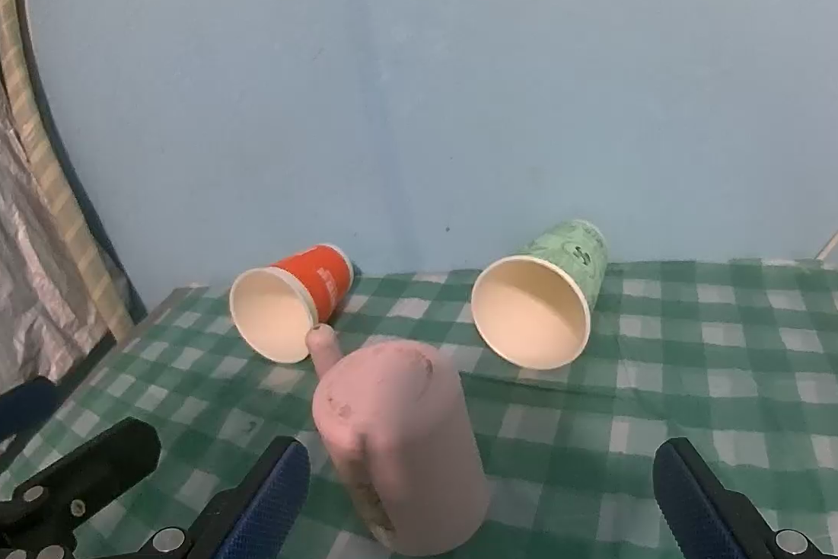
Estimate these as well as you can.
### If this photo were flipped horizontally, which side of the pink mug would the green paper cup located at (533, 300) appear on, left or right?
left

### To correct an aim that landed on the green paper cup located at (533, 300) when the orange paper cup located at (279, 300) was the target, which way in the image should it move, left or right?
left

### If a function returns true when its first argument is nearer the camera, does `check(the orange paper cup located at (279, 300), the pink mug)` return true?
no

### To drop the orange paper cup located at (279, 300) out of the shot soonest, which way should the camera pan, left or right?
right

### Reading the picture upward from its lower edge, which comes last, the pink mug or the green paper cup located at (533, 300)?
the green paper cup

